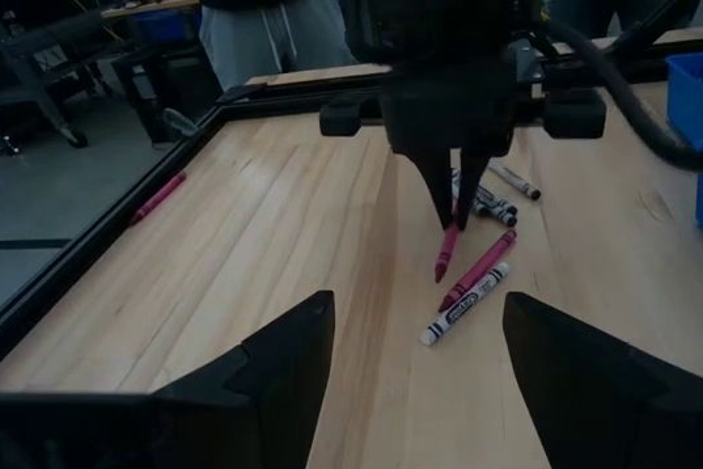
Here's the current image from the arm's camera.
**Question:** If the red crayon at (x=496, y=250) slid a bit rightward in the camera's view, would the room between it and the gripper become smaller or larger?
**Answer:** larger

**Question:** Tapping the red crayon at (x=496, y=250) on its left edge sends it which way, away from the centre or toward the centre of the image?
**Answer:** away from the centre

